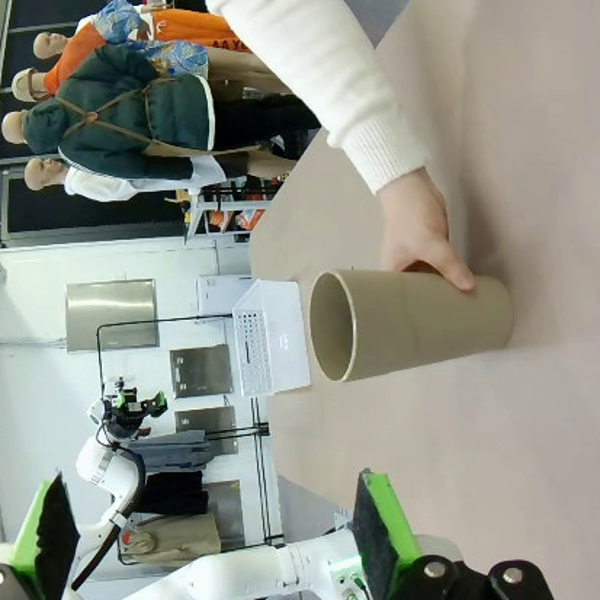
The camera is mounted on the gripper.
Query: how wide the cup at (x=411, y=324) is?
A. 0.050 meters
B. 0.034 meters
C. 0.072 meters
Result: C. 0.072 meters
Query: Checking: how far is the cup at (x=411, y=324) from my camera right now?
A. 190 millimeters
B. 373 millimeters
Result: B. 373 millimeters
